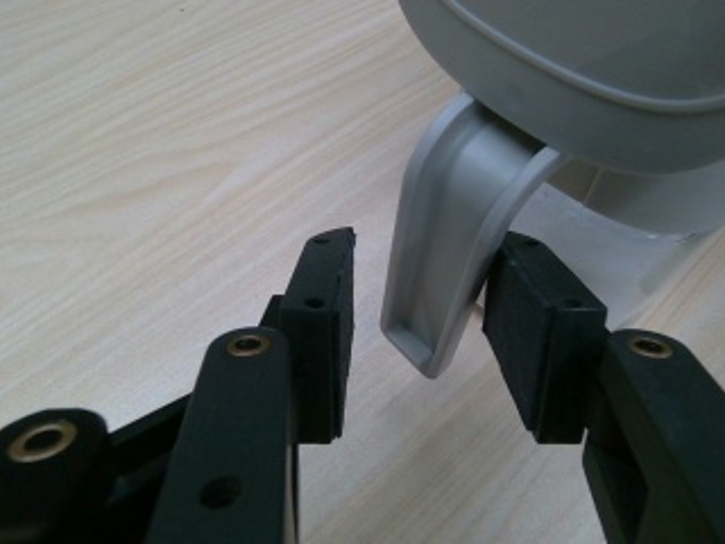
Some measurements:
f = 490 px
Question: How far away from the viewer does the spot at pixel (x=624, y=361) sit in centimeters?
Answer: Its depth is about 6.9 cm.

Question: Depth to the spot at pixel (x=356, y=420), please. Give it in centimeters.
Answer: The camera is 14.7 cm from the spot at pixel (x=356, y=420).

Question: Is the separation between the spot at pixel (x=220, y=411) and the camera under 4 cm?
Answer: no

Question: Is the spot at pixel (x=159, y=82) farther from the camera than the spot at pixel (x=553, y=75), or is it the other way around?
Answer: The spot at pixel (x=159, y=82) is the more distant one.

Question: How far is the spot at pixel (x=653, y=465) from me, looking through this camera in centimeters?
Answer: It's 5.7 cm away.

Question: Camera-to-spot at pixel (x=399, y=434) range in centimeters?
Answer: Somewhere near 14.5 cm.

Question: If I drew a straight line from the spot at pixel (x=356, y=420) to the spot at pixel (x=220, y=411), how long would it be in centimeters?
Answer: Estimated: 9.1 cm.

